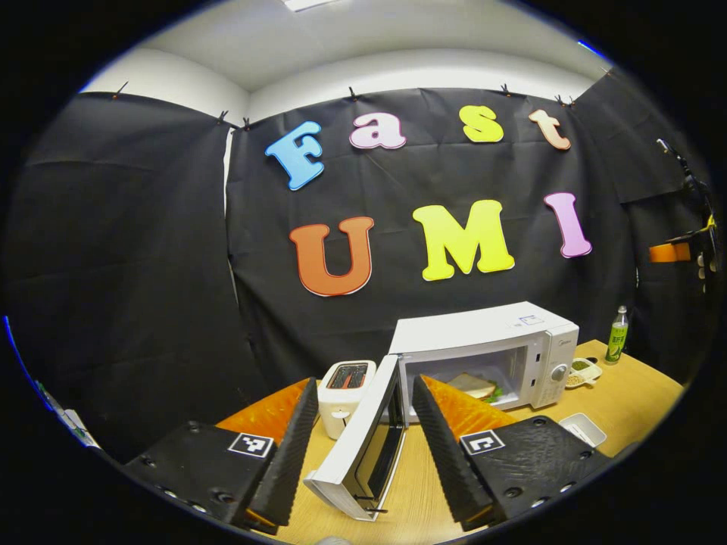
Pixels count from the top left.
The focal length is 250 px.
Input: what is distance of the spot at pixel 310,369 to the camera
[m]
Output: 0.826
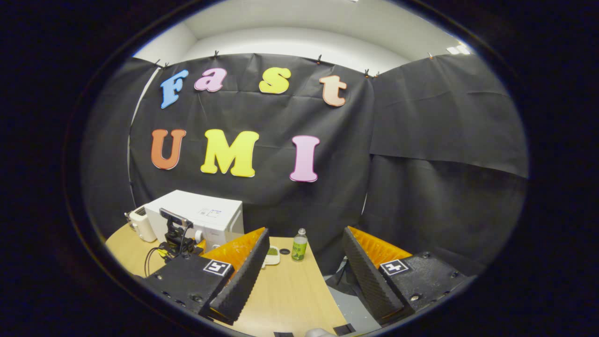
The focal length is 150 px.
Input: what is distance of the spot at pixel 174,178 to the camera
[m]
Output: 0.693
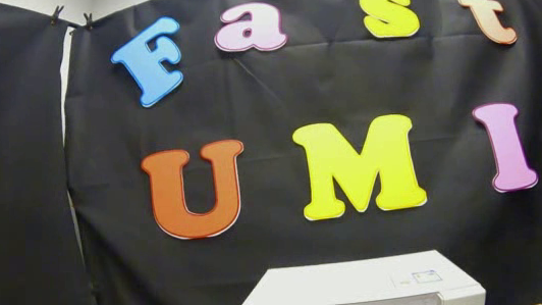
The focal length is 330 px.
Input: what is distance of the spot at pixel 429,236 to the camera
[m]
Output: 0.783
